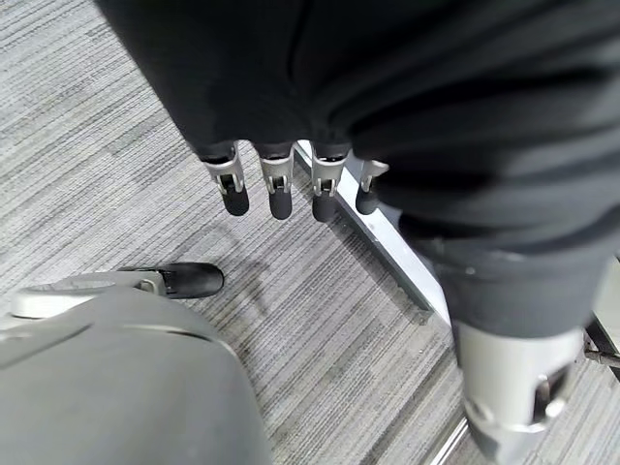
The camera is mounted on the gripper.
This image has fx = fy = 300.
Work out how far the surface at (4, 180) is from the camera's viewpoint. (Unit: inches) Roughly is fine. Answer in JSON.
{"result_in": 18}
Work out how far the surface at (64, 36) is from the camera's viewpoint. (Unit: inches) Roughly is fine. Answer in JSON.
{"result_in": 19}
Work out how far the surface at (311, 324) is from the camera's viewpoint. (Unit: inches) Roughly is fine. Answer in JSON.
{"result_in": 24}
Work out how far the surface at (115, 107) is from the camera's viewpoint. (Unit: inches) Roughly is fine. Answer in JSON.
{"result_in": 20}
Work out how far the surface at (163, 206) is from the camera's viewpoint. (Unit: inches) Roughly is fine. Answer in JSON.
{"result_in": 21}
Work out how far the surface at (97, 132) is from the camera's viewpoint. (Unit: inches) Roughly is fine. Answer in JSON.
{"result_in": 20}
